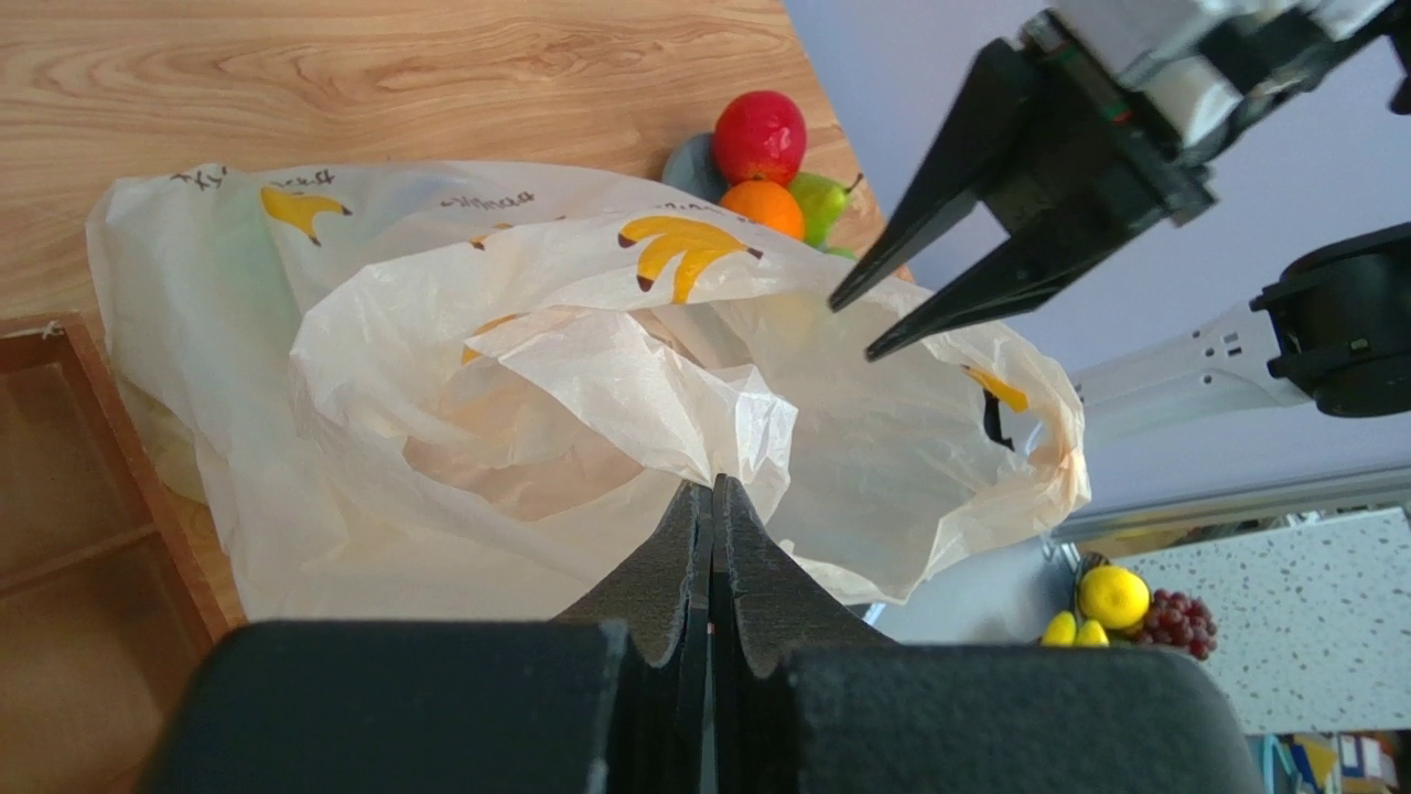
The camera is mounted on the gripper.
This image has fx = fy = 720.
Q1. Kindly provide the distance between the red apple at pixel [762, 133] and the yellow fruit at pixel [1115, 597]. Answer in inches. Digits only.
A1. 27.8

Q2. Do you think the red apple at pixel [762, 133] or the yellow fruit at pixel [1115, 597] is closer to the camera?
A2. red apple

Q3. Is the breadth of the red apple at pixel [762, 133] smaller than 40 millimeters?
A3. no

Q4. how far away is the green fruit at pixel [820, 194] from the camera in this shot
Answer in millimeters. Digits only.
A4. 603

